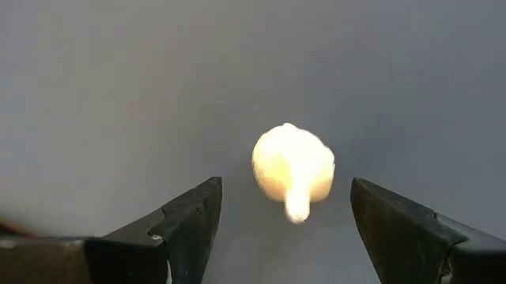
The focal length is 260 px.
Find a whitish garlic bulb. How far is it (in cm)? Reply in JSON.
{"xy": [292, 162], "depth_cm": 9.7}
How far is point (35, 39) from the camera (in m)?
0.111
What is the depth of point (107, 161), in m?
0.130
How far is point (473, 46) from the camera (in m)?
0.101
